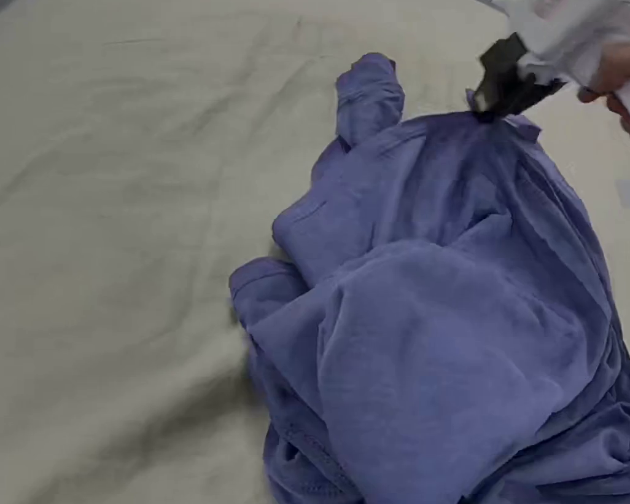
For the spot at pixel (363,51) versus the spot at pixel (261,127), closer to the camera is the spot at pixel (261,127).
From the look of it, the spot at pixel (533,120) is 16.0 inches from the camera.
The depth of the spot at pixel (199,246) is 8.0 inches.
Along the camera's viewing axis, the spot at pixel (169,127) is 10.2 inches out.
The spot at pixel (294,157) is at a depth of 10.1 inches.
